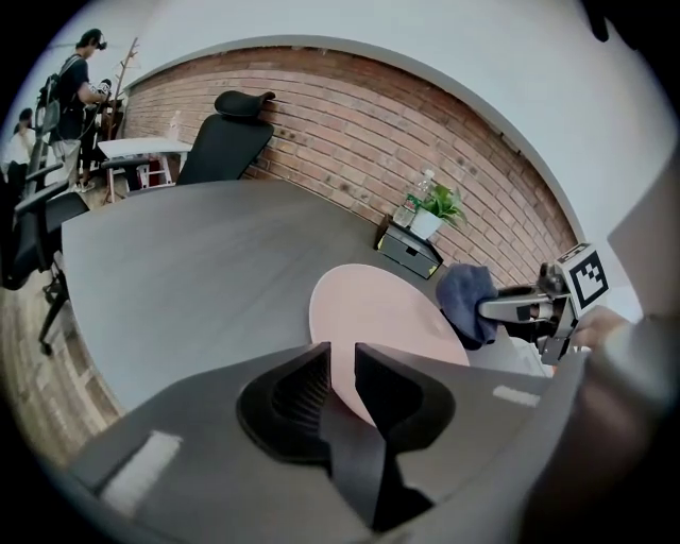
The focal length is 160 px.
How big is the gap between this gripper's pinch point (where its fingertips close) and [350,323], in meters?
0.097

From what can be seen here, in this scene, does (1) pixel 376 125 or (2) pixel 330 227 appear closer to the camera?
(2) pixel 330 227

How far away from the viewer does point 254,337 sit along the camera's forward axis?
0.465 feet

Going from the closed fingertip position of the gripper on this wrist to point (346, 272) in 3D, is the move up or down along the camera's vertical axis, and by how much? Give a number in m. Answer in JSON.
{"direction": "up", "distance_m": 0.045}

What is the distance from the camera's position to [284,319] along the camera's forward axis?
0.175 meters

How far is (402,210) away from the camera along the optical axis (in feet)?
1.867

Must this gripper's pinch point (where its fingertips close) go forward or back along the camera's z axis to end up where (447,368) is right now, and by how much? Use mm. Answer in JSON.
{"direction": "back", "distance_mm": 56}

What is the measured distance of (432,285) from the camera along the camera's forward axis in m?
0.465

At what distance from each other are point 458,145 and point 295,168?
0.751 metres

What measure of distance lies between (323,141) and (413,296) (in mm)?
740

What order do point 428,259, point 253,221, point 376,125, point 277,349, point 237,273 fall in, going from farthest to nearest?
point 376,125 > point 428,259 > point 253,221 > point 237,273 > point 277,349

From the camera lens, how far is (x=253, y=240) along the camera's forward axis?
0.855 feet

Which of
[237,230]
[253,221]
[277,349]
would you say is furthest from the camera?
[253,221]

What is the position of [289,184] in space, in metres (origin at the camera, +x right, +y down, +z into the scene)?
(-0.250, -0.396, 0.699)

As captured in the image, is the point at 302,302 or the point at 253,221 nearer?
the point at 302,302

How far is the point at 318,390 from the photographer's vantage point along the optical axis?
0.289ft

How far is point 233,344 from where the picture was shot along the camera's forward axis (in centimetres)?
12.5

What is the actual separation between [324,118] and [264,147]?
299 millimetres

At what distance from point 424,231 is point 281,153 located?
761 mm

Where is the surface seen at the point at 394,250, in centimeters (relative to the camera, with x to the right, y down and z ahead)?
(15.5, -4.9, 45.6)

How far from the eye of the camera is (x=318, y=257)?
1.012 feet

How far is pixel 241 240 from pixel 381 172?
0.633 metres

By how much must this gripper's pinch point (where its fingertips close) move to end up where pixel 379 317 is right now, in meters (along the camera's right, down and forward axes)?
(0.052, 0.026, 0.132)

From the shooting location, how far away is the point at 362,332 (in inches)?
8.02

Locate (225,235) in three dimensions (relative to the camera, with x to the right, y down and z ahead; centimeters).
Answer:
(-19.9, -5.4, 23.8)

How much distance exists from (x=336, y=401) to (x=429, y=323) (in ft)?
0.688
